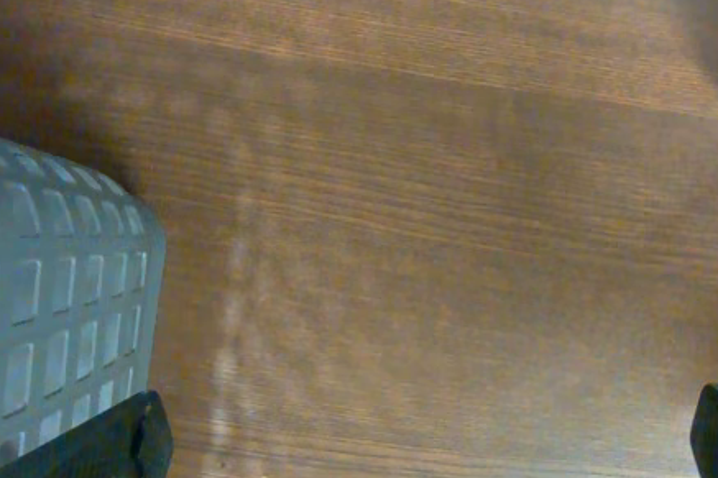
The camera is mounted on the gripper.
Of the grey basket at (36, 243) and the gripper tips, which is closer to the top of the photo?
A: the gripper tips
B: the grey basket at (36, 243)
B

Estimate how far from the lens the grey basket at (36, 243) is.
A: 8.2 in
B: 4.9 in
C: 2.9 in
A

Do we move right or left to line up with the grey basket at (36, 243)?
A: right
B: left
B

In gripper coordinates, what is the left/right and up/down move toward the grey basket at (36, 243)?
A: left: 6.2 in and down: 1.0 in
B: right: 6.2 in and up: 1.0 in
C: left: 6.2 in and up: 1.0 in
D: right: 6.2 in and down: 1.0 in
A

